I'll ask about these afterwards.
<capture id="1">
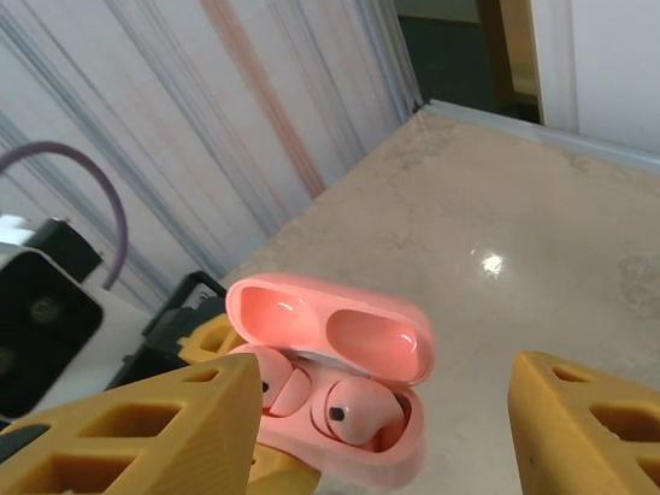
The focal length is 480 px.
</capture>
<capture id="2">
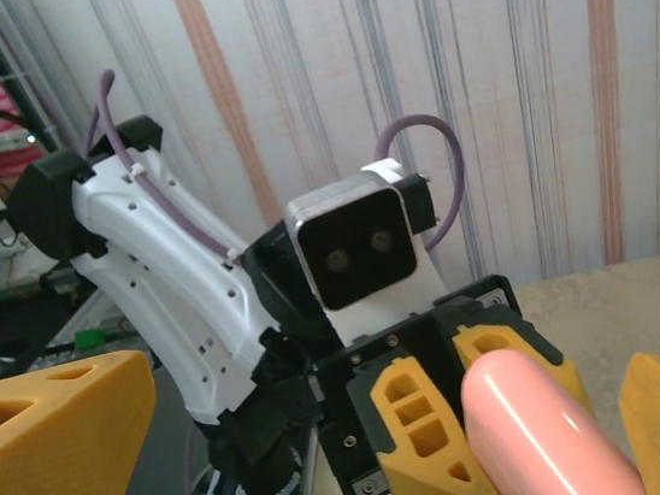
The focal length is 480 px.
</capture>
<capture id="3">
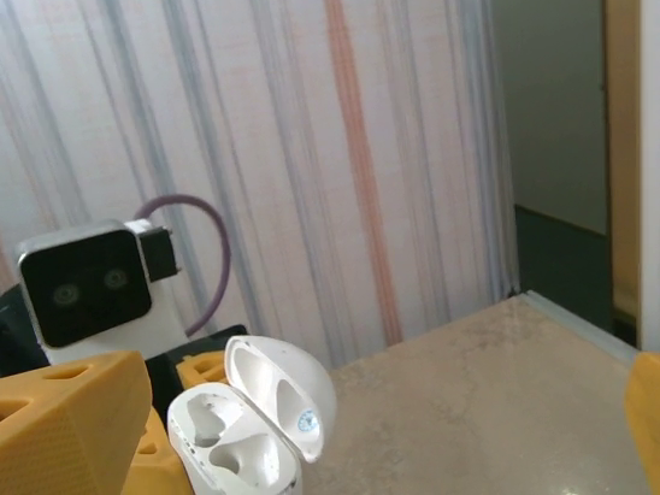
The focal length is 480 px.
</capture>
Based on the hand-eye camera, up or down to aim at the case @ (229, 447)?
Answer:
Down.
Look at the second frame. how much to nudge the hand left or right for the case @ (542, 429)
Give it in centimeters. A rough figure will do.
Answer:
Right: 3 cm.
